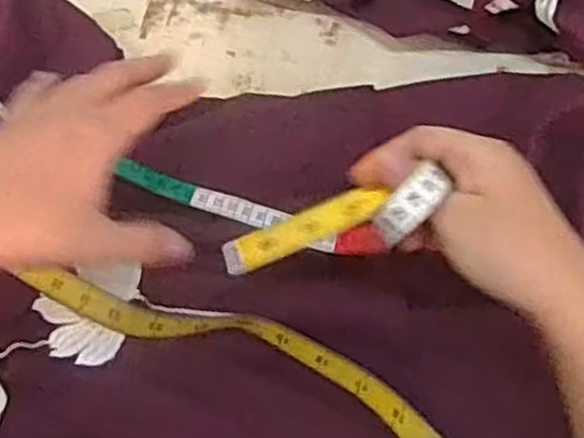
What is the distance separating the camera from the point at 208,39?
23.62 inches

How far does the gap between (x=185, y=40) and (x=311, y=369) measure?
0.289 meters

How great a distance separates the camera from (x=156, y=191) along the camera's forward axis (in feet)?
1.624

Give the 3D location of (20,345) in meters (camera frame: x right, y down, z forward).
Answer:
(-0.151, 0.069, 0.429)

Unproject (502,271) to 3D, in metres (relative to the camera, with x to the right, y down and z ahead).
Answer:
(0.094, 0.022, 0.354)

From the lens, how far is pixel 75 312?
1.486 ft

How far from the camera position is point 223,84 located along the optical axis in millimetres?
580

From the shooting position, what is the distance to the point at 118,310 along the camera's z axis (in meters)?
0.439

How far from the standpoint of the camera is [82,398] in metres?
0.415

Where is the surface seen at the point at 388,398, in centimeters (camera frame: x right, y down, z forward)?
(5.2, 9.7, 44.5)

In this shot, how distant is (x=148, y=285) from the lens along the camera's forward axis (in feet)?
1.570

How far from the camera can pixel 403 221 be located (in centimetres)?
36.3

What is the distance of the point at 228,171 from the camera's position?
51.5 cm
